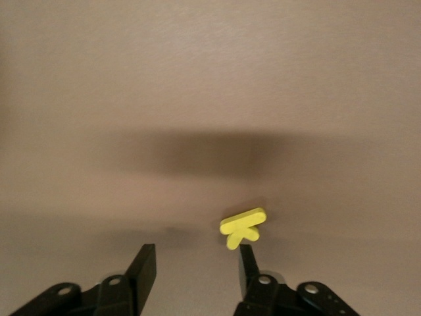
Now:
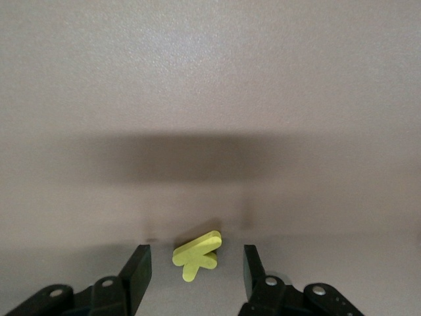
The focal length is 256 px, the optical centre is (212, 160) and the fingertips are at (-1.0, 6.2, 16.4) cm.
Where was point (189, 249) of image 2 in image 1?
[236, 221]
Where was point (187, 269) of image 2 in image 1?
[231, 238]
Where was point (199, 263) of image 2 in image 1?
[243, 234]
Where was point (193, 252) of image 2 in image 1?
[238, 224]
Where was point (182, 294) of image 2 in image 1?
[225, 260]
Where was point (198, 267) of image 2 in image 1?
[241, 238]
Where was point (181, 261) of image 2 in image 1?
[228, 230]
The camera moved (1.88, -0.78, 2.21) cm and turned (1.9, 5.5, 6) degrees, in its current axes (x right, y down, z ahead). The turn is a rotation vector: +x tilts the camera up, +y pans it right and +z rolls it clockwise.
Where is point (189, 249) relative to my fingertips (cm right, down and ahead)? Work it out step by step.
Same point in image 1: (236, 221)
Lens distortion: small
Without the rotation = (236, 221) rotated by (-1.9, -5.5, -6) degrees = (218, 228)
Disparity in x = 218 − 189 = 29 px
Pixels from centre = 218 − 212 = 6 px
Depth = (focal length × move right − pixels from centre × move ahead) / disparity = (256 × 1.88 − 6 × 2.21) / 29 = (481.28 − 13.26) / 29 = 468.02 / 29 = 16.1 cm
Right of the camera = (x − centre x) × depth / focal length = (189 − 212) × 16.1 / 256 = -1.4 cm
Down from the camera = (y − centre y) × depth / focal length = (249 − 160) × 16.1 / 256 = 5.6 cm
From the fingertips = (right, down, depth) − fingertips = (-1.4, 5.6, 16.1) − (-1.0, 6.2, 16.4) = (-0.4, -0.6, -0.3) cm
Between the fingers? yes
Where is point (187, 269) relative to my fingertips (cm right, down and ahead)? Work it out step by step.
Same point in image 1: (231, 238)
Lens distortion: small
Without the rotation = (231, 238) rotated by (-1.9, -5.5, -6) degrees = (215, 246)
Disparity in x = 215 − 187 = 28 px
Pixels from centre = 215 − 212 = 3 px
Depth = (focal length × move right − pixels from centre × move ahead) / disparity = (256 × 1.88 − 3 × 2.21) / 28 = (481.28 − 6.63) / 28 = 474.65 / 28 = 17.0 cm
Right of the camera = (x − centre x) × depth / focal length = (187 − 212) × 17.0 / 256 = -1.7 cm
Down from the camera = (y − centre y) × depth / focal length = (269 − 160) × 17.0 / 256 = 7.2 cm
From the fingertips = (right, down, depth) − fingertips = (-1.7, 7.2, 17.0) − (-1.0, 6.2, 16.4) = (-0.7, 1.0, 0.6) cm
Between the fingers? maybe
